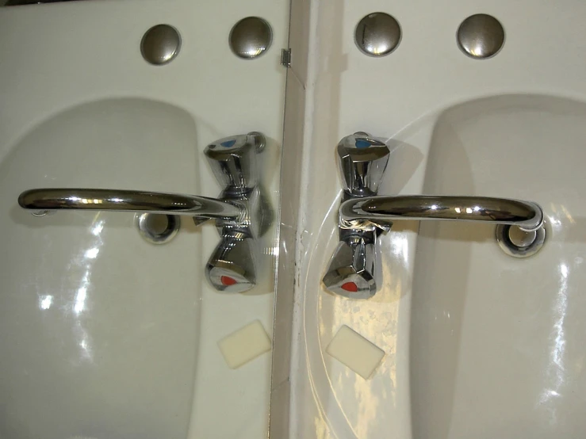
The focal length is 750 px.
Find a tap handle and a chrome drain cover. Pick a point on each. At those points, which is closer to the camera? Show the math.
Tap handle: at (361, 163), depth ≈ 78.8 cm
Chrome drain cover: at (520, 240), depth ≈ 87.3 cm
Comparison: 78.8 < 87.3
Closer: tap handle
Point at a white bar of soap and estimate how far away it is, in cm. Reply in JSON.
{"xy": [355, 352], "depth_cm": 80.2}
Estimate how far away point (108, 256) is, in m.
0.95
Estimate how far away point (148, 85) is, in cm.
88.6
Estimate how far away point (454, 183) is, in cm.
87.2
